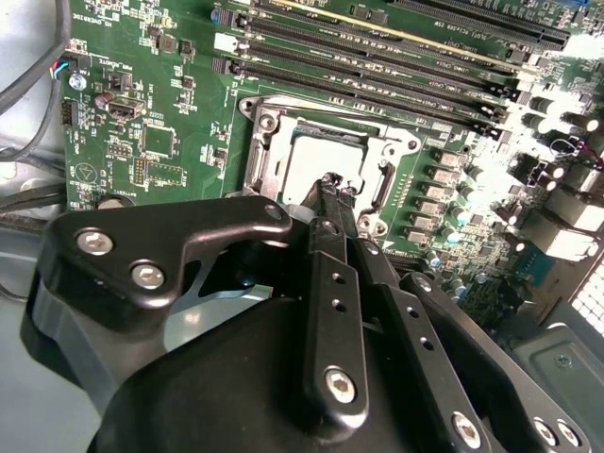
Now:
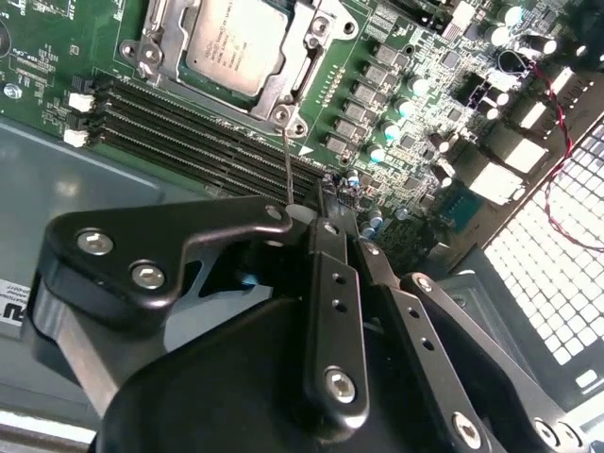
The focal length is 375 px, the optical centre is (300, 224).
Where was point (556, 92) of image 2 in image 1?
out of view
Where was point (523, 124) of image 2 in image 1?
[582, 189]
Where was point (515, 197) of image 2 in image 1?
[590, 253]
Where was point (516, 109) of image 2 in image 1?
[570, 174]
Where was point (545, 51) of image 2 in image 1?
[589, 128]
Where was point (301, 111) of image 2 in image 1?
[381, 215]
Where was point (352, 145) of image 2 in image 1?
[428, 232]
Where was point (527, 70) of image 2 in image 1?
[576, 150]
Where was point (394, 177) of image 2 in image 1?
[469, 249]
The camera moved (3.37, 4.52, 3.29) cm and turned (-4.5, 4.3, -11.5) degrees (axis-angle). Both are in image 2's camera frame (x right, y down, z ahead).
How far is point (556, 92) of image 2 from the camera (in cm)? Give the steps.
Match in image 1: out of view, so can't triangulate
Estimated depth ≈ 18.1 cm
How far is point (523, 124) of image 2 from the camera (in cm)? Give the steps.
Match in image 1: (582, 189)
Lens distortion: small
With the camera's turn undone = (582, 189) rotated by (4.5, -4.3, 11.5) degrees = (546, 214)
Parallax in y = 214 − 124 = 90 px
Pixels from centre = 214 − 224 = -10 px
Depth = (focal length × move down − pixels from centre × move ahead) / parallax = (375 × 4.52 − (-10) × 3.29) / 90 = (1695 − (-32.9)) / 90 = 1727.9 / 90 = 19.2 cm
